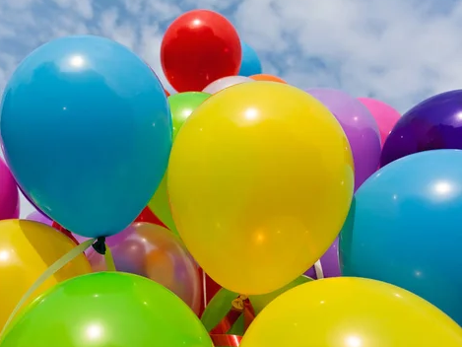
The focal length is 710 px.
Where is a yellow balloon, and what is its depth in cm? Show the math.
Position in the image: (260, 184)
Edge pixels: (242, 293), (276, 84)
Size in pixels = √((276 - 242)² + (293 - 84)²) = 212 px
Actual size ≈ 29.3 cm
Depth = focal length × actual size / size in pixels = 710 × 29.3 / 212 = 98.1 cm
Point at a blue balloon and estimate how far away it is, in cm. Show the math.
Position in the image: (87, 132)
Edge pixels: (67, 37), (108, 235)
Size in pixels = √((108 - 67)² + (235 - 37)²) = 202 px
Actual size ≈ 29.2 cm
Depth = focal length × actual size / size in pixels = 710 × 29.2 / 202 = 102.6 cm
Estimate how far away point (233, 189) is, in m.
0.97
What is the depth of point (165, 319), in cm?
88.9
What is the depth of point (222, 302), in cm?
117.4
